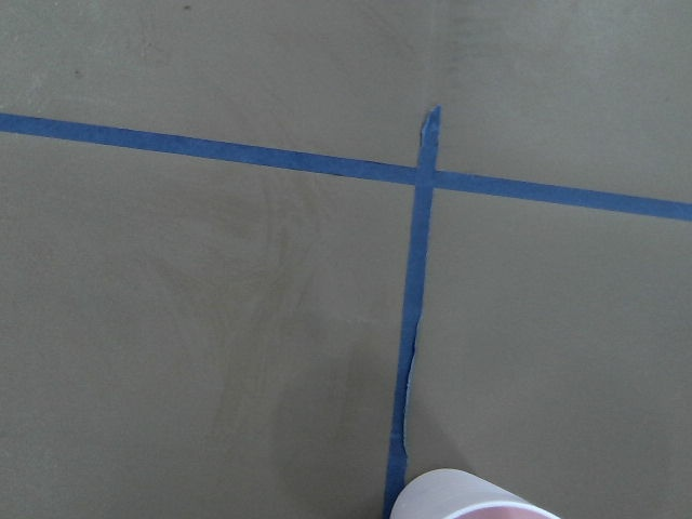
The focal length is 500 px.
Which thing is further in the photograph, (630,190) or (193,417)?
(630,190)

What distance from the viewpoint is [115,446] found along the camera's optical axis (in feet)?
0.820

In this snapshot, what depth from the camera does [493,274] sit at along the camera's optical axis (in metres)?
0.269

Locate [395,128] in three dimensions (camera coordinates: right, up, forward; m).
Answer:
(0.027, 0.074, 0.279)

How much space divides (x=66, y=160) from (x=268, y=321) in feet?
0.457

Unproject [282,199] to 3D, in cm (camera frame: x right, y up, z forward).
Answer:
(-3.4, 3.4, 27.1)

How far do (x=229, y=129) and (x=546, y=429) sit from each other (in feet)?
0.758

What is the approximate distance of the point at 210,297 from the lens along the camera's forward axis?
0.262 metres

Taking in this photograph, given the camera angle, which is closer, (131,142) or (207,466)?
(207,466)

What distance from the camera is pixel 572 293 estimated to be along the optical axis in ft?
0.883

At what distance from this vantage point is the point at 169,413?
253 millimetres

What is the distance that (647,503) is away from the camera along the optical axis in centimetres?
25.5

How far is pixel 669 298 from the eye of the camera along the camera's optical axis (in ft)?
0.888

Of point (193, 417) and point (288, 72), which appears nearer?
point (193, 417)

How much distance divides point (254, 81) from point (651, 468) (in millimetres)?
294

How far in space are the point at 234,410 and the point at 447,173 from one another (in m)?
0.168

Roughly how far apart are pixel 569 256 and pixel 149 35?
262 mm

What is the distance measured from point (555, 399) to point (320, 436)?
12.3cm

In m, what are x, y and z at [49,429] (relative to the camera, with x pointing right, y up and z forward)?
(-0.148, -0.084, 0.250)

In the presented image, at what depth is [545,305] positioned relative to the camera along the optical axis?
0.268m

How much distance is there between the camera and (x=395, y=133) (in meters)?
0.278
